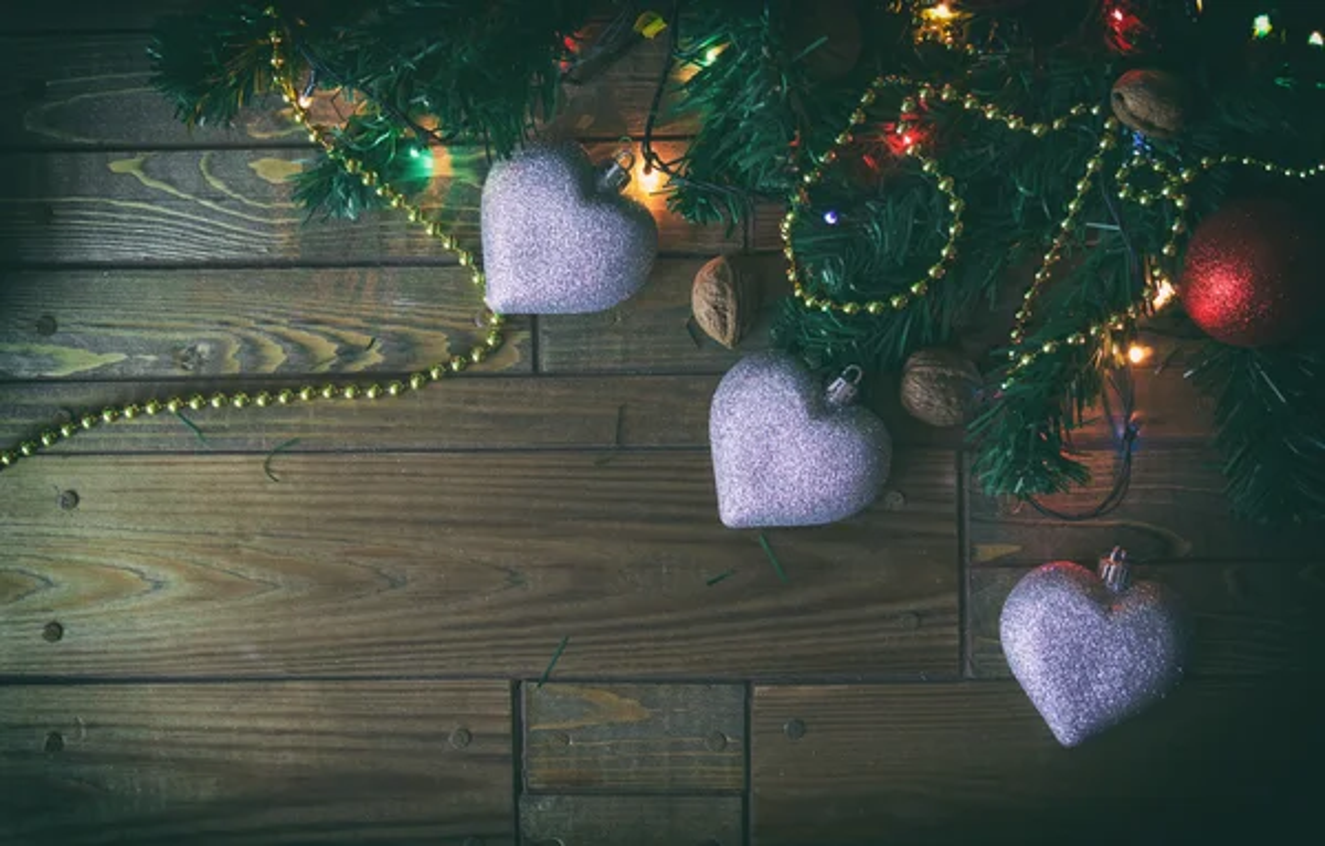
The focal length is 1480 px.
How wide must the gripper open to fit around the nut on wood located at x=725, y=299?
28 millimetres.
